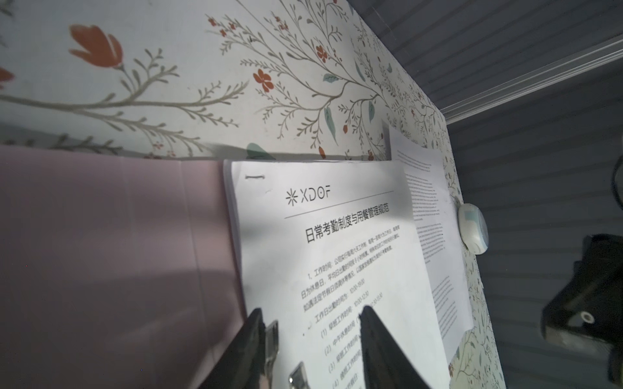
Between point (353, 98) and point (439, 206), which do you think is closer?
point (353, 98)

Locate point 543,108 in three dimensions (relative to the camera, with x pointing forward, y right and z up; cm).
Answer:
(55.0, 58.3, 20.3)

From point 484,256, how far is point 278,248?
2.359ft

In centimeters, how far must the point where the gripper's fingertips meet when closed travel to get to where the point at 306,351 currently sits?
4.2

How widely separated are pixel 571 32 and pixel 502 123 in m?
0.205

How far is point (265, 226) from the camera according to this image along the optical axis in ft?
0.382

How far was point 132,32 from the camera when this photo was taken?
0.308ft

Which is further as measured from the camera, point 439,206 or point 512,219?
point 512,219

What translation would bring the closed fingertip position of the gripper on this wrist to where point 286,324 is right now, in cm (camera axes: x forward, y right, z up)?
(2.2, -1.3, -1.4)

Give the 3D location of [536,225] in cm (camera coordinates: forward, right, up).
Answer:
(55.0, 56.7, -7.2)

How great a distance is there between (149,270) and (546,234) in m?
0.787

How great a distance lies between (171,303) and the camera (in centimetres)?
8.5

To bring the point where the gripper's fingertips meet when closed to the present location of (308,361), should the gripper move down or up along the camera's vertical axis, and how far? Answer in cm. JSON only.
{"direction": "down", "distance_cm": 3.6}

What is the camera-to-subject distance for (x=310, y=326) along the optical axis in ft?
0.419

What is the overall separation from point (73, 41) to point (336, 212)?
150 millimetres

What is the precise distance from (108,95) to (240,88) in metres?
0.063

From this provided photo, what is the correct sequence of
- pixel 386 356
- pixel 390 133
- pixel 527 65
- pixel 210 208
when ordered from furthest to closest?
pixel 527 65, pixel 390 133, pixel 210 208, pixel 386 356

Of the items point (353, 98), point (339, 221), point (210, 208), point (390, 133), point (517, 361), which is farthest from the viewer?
point (517, 361)

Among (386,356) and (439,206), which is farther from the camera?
(439,206)

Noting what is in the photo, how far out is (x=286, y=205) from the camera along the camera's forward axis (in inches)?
5.11

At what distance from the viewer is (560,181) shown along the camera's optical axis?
1.721 feet

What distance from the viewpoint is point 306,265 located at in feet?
0.439

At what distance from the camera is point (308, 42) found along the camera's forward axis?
0.630ft

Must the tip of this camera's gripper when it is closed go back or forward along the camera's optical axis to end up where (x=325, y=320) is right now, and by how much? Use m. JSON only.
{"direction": "forward", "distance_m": 0.043}

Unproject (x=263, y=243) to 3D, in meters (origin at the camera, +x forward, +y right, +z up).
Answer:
(0.114, -0.025, -0.024)

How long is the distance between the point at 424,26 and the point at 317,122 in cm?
35.5

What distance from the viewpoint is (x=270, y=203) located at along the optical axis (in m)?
0.120
